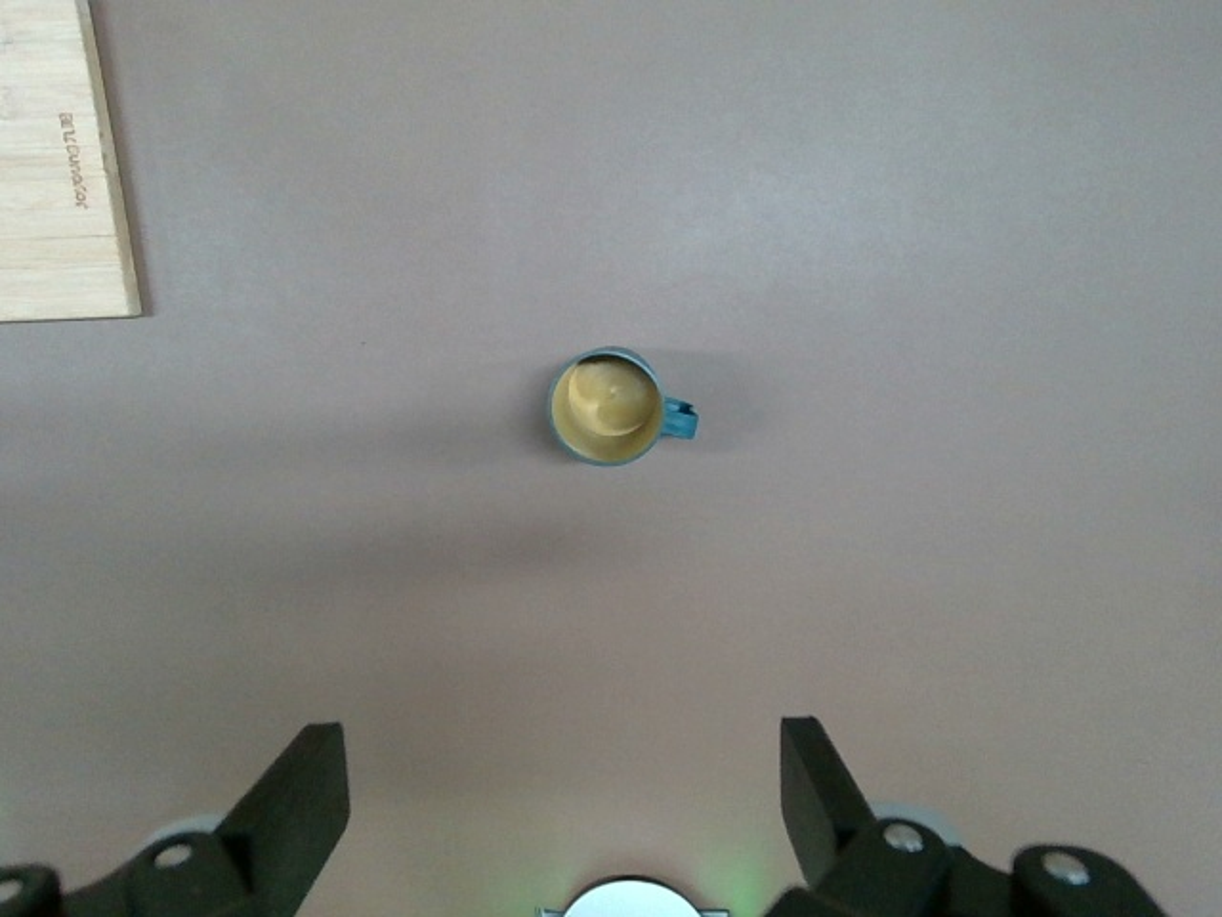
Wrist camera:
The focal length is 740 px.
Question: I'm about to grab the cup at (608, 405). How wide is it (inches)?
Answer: 3.7 in

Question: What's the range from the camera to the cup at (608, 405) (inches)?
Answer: 24.1 in

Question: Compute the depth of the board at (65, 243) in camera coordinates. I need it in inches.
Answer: 23.1 in

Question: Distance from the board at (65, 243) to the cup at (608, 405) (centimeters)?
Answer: 45.4 cm

